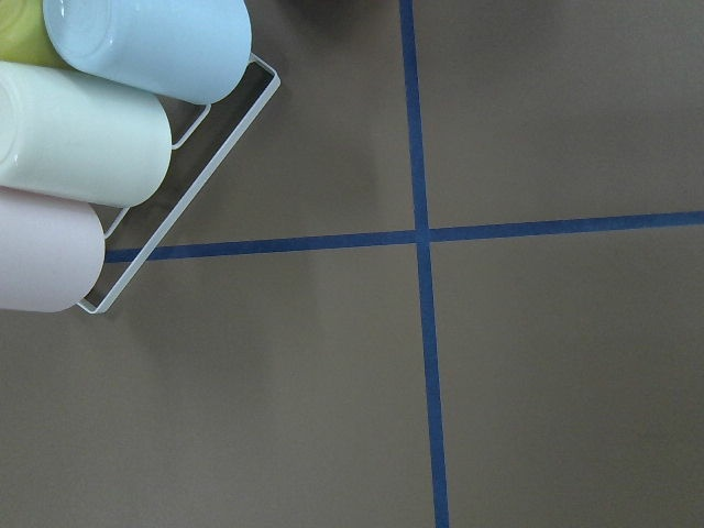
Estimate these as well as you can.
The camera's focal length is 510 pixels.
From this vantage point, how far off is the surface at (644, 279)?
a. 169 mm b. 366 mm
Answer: b
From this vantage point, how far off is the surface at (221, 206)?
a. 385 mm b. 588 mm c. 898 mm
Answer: a
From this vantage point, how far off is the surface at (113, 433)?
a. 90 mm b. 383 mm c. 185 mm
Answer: b
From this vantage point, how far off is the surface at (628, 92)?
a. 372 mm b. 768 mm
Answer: a
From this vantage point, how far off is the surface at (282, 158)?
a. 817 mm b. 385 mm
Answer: b
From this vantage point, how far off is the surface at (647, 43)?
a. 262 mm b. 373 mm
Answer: b
